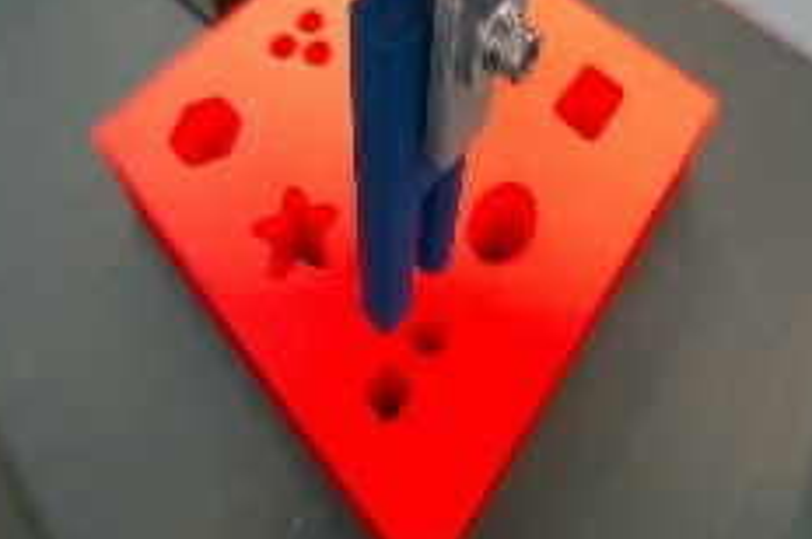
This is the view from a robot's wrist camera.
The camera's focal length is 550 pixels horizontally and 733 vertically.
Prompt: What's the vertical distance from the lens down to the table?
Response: 258 millimeters.

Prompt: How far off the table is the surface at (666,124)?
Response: 49 millimeters.

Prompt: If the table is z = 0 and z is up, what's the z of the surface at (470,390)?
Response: 49 millimeters.

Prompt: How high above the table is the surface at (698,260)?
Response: 0 millimeters.

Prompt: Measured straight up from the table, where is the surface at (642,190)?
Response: 49 millimeters.

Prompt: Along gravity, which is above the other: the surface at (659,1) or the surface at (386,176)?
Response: The surface at (386,176).

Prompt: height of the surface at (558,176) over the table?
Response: 50 millimeters.

